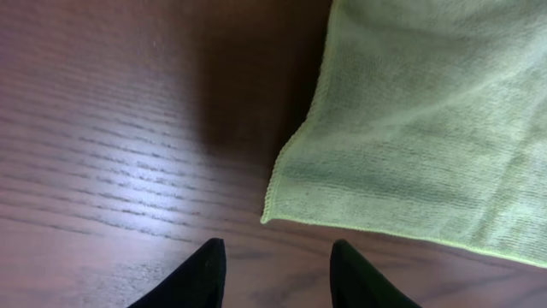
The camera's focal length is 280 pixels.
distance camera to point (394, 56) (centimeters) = 14.6
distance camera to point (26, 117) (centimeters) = 11.8
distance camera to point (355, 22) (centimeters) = 13.6
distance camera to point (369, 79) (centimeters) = 14.7
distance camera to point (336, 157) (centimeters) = 15.6
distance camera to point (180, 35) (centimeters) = 12.2
